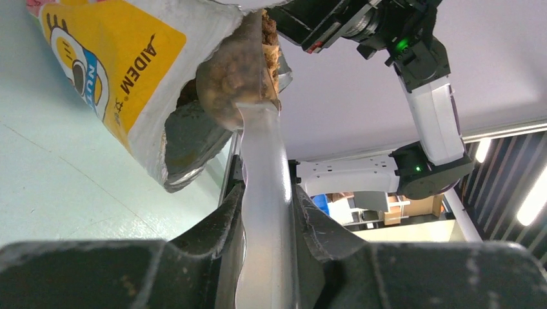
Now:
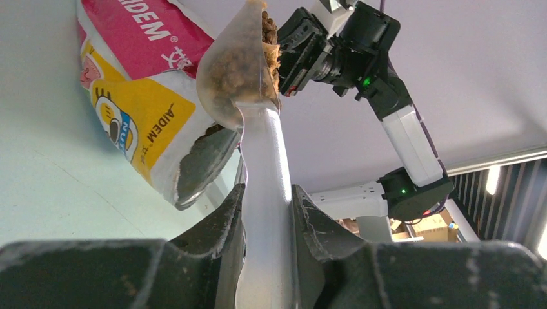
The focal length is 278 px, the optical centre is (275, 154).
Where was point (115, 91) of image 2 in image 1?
[73, 18]
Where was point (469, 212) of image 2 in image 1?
hidden
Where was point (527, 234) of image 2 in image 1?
[510, 201]
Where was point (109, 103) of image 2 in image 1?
[67, 37]
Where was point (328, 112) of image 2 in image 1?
[333, 71]
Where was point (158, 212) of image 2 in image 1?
[144, 180]
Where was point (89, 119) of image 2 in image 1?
[46, 63]
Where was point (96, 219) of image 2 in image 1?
[64, 192]
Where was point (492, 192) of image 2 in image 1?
[481, 160]
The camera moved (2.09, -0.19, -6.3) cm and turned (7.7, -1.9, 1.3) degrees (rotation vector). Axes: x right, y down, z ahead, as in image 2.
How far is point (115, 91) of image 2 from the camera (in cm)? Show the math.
In image 1: (73, 18)
Lens distortion: small
With the camera's turn undone = (73, 18) rotated by (-7.7, 1.9, -1.3) degrees = (94, 68)
Shift in y = 68 - 91 = -23 px
Pixels from centre = 68 - 154 = -86 px
Depth = (focal length * move down - pixels from centre * move ahead) / shift = (278 * (-0.19) - (-86) * (-6.3)) / (-23) = (-52.82 - 541.8) / (-23) = -594.62 / (-23) = 25.9 cm
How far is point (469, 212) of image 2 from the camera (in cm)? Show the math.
In image 1: hidden, so can't triangulate
Depth ~ 382.5 cm
